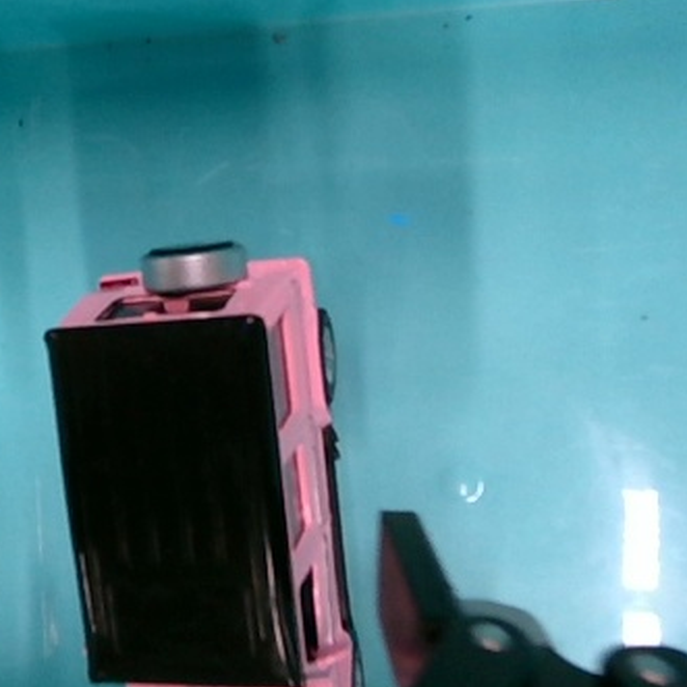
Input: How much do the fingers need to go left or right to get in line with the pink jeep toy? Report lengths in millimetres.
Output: Right by 3 millimeters.
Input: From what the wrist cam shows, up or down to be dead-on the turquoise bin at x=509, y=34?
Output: Up.
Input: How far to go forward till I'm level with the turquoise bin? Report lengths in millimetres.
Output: 24 millimeters.
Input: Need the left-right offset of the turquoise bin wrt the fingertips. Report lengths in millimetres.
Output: Right by 70 millimeters.
